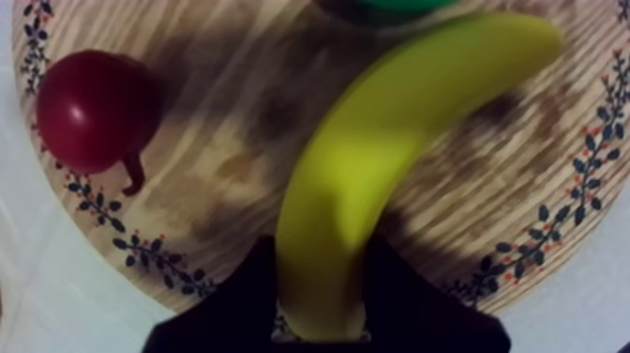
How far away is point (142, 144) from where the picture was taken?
0.509ft

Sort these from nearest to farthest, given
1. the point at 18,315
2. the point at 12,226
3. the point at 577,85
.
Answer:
1. the point at 577,85
2. the point at 12,226
3. the point at 18,315

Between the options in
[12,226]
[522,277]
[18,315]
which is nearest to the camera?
[522,277]

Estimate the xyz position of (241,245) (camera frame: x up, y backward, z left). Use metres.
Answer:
(-0.032, -0.169, 0.035)

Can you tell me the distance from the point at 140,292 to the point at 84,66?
13.9 centimetres

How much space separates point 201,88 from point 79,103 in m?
0.056

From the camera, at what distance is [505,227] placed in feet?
0.488

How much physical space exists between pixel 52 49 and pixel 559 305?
12.23 inches

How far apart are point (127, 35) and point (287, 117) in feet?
0.287

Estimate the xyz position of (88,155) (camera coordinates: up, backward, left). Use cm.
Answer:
(0.9, -12.0, 8.7)

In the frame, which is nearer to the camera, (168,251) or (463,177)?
(463,177)

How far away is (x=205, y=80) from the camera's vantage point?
0.150 m

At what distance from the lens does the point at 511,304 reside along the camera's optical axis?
156 mm

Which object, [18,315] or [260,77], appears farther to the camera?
[18,315]

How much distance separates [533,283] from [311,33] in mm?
157

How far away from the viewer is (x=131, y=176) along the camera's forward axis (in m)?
0.161

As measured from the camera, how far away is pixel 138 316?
0.199 m

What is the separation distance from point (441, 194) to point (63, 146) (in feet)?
0.518

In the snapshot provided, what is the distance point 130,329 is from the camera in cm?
20.3

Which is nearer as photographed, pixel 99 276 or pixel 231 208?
pixel 231 208

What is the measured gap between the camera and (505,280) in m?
0.153

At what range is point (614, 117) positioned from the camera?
12.3 centimetres

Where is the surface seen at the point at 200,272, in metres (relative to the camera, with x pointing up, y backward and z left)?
(-0.047, -0.172, 0.057)
